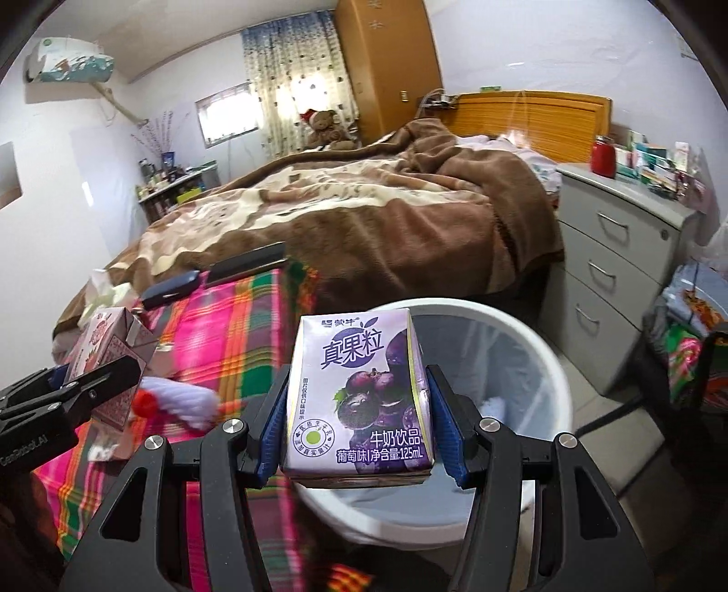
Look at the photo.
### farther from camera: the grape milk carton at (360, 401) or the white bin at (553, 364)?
The white bin

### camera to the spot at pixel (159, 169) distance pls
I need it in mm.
Approx. 2051 millimeters

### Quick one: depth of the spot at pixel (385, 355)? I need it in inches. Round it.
Approx. 4 inches

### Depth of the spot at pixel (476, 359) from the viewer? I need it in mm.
Approx. 293 millimeters

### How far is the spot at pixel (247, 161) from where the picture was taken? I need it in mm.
Approx. 2313 millimeters

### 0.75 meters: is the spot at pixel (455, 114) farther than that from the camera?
Yep

